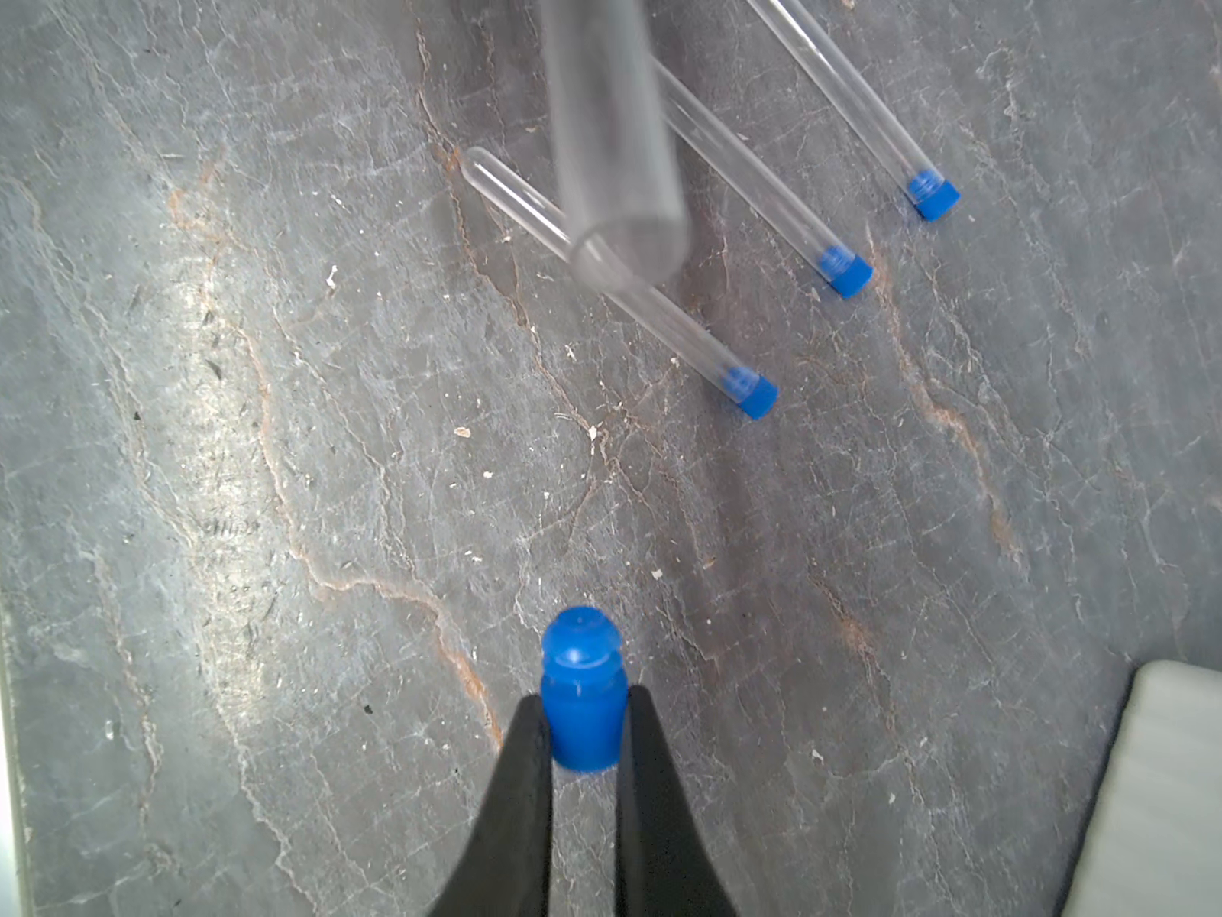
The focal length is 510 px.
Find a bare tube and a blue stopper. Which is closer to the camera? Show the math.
Bare tube: pixel (494, 179), depth ≈ 21.0 cm
Blue stopper: pixel (586, 682), depth ≈ 8.8 cm
Depths: 8.8 < 21.0
Answer: blue stopper
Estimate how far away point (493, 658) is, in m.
0.209
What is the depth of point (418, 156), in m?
0.209
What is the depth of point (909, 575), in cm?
25.6
